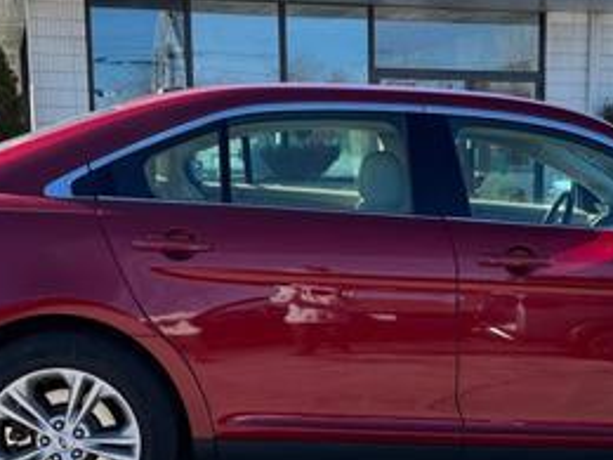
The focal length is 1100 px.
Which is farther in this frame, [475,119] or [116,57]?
[116,57]

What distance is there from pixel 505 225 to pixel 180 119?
1247 mm

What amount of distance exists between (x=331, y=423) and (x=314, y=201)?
0.81m

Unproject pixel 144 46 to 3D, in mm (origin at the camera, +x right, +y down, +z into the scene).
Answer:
(-2025, -2310, 14569)

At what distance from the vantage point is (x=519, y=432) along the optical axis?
3.94m

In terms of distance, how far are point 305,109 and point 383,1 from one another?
35.8ft

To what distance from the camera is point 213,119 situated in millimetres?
4146

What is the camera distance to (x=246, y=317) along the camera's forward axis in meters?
3.93

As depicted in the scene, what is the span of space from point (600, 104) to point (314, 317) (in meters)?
13.0

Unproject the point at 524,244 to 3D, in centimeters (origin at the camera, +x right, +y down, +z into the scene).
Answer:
(79, 5, 395)

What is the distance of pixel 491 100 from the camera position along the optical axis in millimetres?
4210

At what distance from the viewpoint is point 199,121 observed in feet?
13.6

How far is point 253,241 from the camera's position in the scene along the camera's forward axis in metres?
3.96

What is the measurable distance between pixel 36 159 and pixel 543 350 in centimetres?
195

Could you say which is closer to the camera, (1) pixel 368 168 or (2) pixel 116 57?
(1) pixel 368 168

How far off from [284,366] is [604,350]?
117cm

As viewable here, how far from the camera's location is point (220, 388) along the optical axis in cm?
396

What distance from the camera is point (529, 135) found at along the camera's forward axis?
4.20 meters

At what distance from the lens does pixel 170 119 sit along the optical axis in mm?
4142

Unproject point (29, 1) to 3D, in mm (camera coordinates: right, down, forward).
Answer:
(-3329, -2742, 14110)
